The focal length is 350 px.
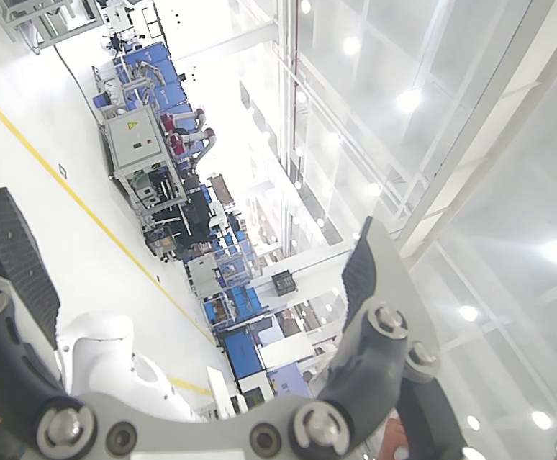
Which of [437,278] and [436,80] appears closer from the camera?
[436,80]

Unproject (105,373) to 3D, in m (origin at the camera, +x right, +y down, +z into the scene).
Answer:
(-0.204, 0.174, 0.390)

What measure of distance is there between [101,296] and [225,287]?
4537 mm

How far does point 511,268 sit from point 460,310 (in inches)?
54.91

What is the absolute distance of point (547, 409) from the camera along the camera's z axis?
518.9 cm

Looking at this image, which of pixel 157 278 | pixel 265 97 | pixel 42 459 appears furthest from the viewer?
pixel 265 97

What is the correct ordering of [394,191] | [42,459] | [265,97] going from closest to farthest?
1. [42,459]
2. [394,191]
3. [265,97]

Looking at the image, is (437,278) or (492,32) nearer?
(492,32)

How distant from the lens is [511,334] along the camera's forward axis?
5.417m

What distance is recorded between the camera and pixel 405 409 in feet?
0.312

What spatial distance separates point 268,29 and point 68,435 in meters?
8.110

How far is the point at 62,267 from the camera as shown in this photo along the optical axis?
7.207ft

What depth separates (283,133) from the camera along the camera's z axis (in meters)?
8.091

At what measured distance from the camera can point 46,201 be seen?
2228mm

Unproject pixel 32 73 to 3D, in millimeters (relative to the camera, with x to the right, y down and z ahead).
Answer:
(-2222, -1433, 2629)

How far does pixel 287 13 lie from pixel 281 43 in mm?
588

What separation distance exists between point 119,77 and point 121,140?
54.95 inches

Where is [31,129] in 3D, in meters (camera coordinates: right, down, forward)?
(-1.915, -0.781, 2.300)

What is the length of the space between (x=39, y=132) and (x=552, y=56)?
4.437m

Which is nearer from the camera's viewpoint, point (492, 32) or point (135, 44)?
point (492, 32)

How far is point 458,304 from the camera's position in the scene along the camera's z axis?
634.5cm

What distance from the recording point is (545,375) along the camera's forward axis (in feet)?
16.562

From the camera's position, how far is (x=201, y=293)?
696.8 centimetres
